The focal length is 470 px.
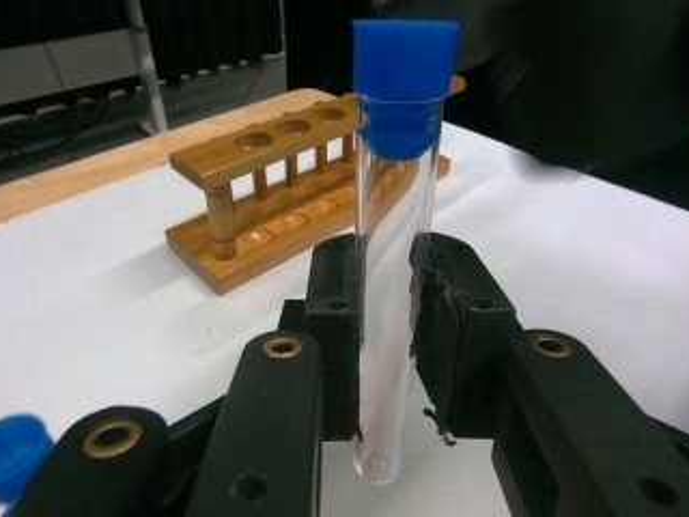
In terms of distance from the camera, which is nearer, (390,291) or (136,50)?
(390,291)

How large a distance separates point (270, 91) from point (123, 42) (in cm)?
77.0

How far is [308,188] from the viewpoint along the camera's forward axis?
1.219 ft

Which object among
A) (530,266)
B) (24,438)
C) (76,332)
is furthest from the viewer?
(530,266)

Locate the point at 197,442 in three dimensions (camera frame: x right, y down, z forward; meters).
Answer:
(-0.022, 0.027, 0.068)

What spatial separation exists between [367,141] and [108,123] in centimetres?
214.0

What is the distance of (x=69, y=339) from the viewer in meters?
0.27

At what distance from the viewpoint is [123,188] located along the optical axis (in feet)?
1.27

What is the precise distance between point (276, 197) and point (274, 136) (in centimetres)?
8.3

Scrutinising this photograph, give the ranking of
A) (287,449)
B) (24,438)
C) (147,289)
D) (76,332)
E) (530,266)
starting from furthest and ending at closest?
1. (530,266)
2. (147,289)
3. (76,332)
4. (24,438)
5. (287,449)

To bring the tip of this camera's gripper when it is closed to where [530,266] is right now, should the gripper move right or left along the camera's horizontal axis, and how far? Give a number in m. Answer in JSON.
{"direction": "right", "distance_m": 0.123}

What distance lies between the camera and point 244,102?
2.15 meters

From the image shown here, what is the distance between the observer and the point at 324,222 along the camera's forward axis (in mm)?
337

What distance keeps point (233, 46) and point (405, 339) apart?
259.8cm

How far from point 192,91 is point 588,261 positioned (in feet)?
7.34

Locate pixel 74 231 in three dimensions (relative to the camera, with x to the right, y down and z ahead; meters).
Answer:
(-0.198, -0.020, 0.342)

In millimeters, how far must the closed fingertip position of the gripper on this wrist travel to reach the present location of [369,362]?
29

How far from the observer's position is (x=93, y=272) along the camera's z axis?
12.16 inches

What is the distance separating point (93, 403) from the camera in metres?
0.23

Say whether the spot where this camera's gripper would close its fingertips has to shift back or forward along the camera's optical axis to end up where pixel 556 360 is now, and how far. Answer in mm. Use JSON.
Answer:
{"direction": "back", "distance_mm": 44}

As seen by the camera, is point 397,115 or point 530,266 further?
point 530,266

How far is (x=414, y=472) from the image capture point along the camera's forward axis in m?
0.21

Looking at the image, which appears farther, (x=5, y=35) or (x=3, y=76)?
(x=5, y=35)

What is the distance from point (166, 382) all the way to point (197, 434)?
19.5 cm

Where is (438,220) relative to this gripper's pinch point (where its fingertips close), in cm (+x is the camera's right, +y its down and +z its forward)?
(6.4, -3.7, 25.5)

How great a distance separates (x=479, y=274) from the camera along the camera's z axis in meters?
0.09

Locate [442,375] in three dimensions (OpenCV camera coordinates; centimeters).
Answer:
(1.7, 2.1, 8.3)
